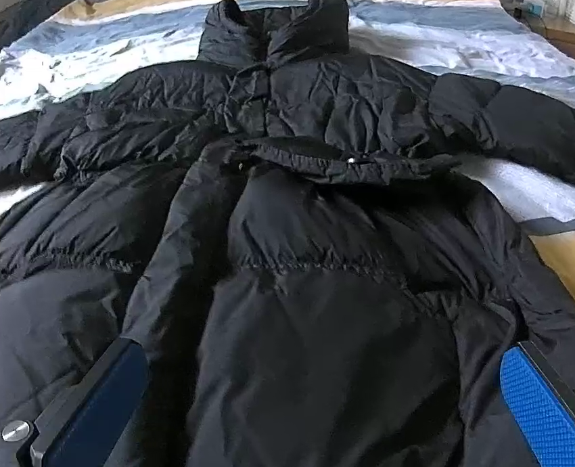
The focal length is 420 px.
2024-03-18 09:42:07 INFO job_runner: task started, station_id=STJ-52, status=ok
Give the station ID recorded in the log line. STJ-52
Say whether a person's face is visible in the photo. No, there isn't one.
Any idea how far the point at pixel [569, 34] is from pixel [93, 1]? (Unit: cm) Roughly 199.0 centimetres.
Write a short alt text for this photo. A black puffy jacket lies spread out on a patterned cloth between two gripper fingers.
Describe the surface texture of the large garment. It is puffy and wrinkled, with stitched seams dividing it into quilted sections.
